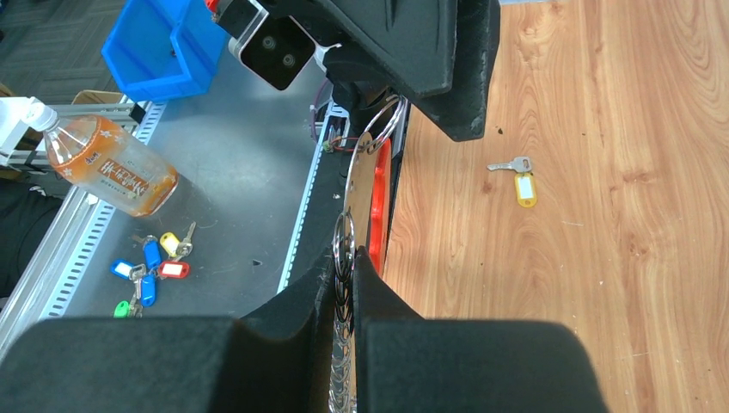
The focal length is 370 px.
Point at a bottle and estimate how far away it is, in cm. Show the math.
Location: (100, 157)
Opposite edges: (78, 185), (116, 125)
Span in the image = sqrt((116 - 78)**2 + (185 - 125)**2) = 71 px
True span ~ 9.2 cm
Distance from the camera = focal length * true span / span in the image = 370 * 9.2 / 71 = 47.9 cm
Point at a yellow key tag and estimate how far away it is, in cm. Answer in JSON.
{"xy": [524, 178], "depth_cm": 46.1}
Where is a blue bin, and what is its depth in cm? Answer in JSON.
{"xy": [153, 21], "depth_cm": 71.6}
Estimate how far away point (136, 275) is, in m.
0.536
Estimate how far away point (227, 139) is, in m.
0.619
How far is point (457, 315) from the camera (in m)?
0.412
